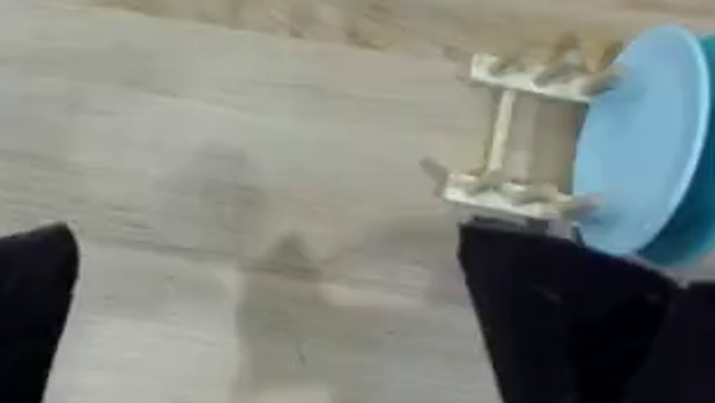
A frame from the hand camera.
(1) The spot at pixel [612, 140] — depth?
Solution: 45.5 centimeters
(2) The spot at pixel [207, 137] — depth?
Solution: 48.2 centimeters
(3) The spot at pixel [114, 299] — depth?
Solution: 47.2 centimeters
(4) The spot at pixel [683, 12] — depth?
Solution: 50.2 centimeters
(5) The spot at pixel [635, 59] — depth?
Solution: 44.5 centimeters
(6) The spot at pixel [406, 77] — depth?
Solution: 49.1 centimeters
